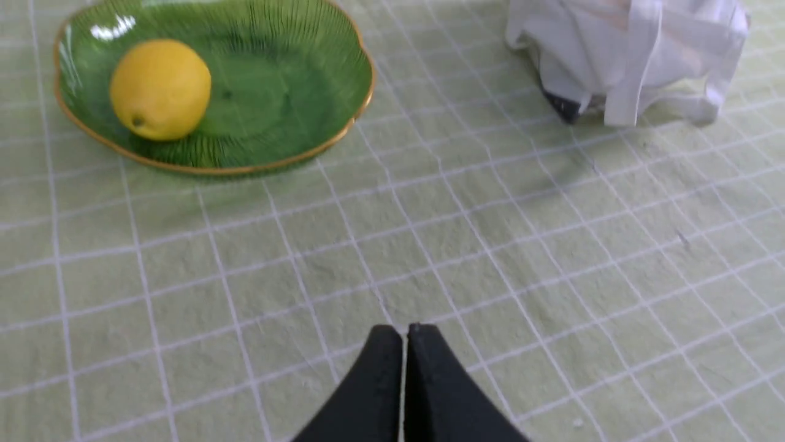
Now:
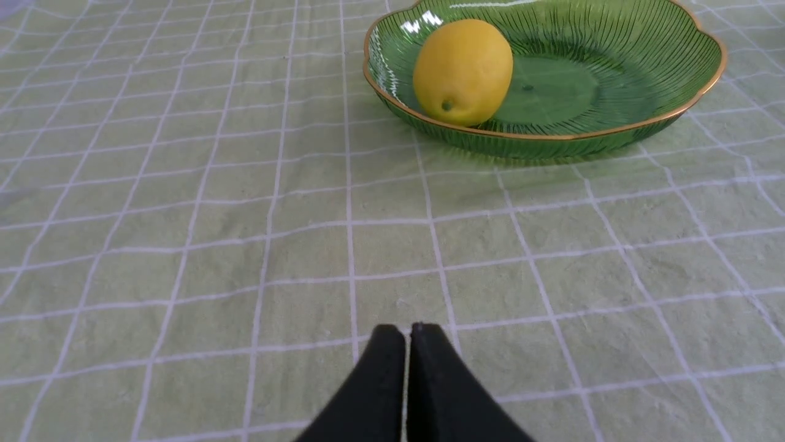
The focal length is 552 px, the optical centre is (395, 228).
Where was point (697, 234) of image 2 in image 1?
[347, 238]
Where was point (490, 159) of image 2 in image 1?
[191, 177]
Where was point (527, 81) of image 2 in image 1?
[227, 86]
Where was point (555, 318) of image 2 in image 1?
[239, 326]
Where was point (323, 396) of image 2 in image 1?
[47, 429]
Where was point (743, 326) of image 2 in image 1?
[365, 312]
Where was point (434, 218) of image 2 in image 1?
[140, 245]
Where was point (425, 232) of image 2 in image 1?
[132, 260]
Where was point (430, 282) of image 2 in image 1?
[138, 309]
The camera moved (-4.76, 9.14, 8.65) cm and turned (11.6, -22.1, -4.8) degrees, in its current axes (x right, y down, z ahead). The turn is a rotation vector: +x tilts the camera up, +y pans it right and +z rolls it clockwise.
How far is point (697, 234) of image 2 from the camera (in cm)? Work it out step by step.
In image 1: (347, 238)
Lens distortion: small
Corrected for the turn = (347, 238) rotated by (-11.6, 22.1, 4.8) degrees = (561, 361)
Parallax in x = 561 - 697 = -136 px
Pixels from centre = 561 - 395 = 166 px
Depth = (focal length * move right - pixels from centre * move ahead) / parallax = (552 * (-4.76) - 166 * 8.65) / (-136) = (-2627.52 - 1435.9) / (-136) = -4063.42 / (-136) = 29.9 cm
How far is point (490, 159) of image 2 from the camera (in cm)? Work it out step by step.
In image 1: (191, 177)
Lens distortion: small
Corrected for the turn = (191, 177) rotated by (-11.6, 22.1, 4.8) degrees = (413, 283)
Parallax in y = 283 - 159 = 124 px
Pixels from centre = 283 - 228 = 55 px
Depth = (focal length * move down - pixels from centre * move ahead) / parallax = (552 * 9.14 - 55 * 8.65) / 124 = (5045.28 - 475.75) / 124 = 4569.53 / 124 = 36.9 cm
